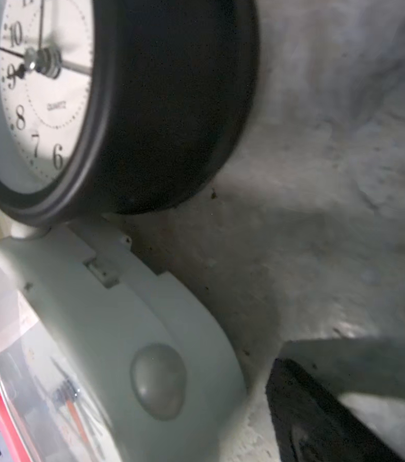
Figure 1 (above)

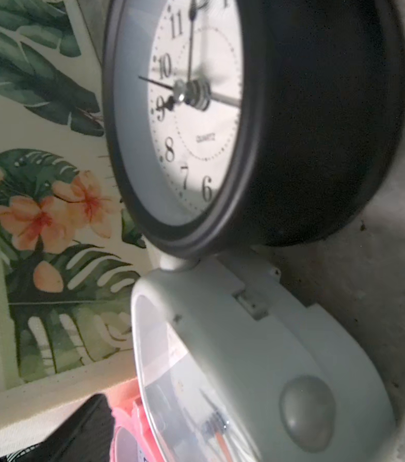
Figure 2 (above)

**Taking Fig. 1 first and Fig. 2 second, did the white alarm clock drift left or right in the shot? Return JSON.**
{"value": "right"}

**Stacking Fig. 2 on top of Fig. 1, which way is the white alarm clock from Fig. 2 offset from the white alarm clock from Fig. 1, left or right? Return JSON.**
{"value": "right"}

